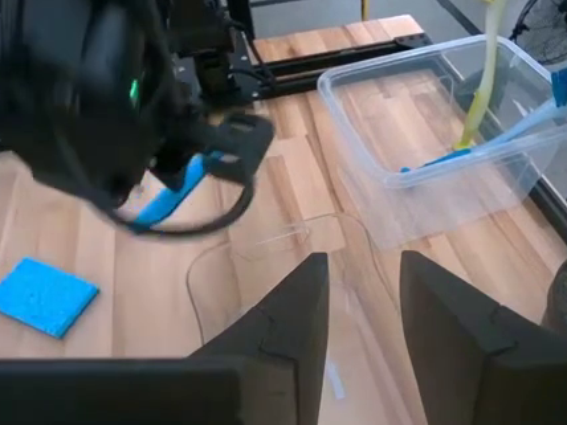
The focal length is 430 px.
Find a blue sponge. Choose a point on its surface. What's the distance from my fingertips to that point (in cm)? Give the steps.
Where the fingertips would meet: at (368, 268), depth ~ 10.9 cm
Blue sponge: at (43, 297), depth ~ 46.3 cm
Ahead = object depth - fingertip depth = 46.3 - 10.9 = 35.4 cm
Right of the fingertips ~ -31.9 cm
Down from the fingertips ~ 9.2 cm
Distance = sqrt(ahead**2 + right**2 + down**2) = sqrt(35.4**2 + (-31.9)**2 + 9.2**2) = 48.5 cm
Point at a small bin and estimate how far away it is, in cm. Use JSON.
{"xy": [404, 101], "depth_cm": 69.2}
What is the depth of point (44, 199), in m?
0.571
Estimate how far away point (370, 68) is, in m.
0.510
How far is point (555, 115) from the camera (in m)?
0.445
